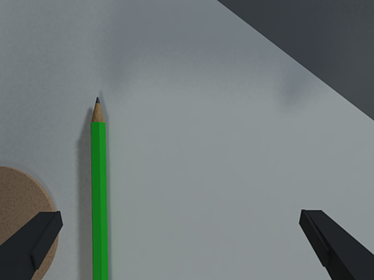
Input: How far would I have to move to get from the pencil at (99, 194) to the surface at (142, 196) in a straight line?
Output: 2.8 centimeters
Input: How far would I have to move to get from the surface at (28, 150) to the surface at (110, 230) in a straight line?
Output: 8.1 centimeters
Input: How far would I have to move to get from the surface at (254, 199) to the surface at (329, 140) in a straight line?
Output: 6.2 centimeters
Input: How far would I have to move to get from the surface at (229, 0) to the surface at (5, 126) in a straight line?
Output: 18.2 centimeters
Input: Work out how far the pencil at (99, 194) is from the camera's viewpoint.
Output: 18.8 centimeters
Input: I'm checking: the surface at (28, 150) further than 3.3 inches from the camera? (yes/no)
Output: yes
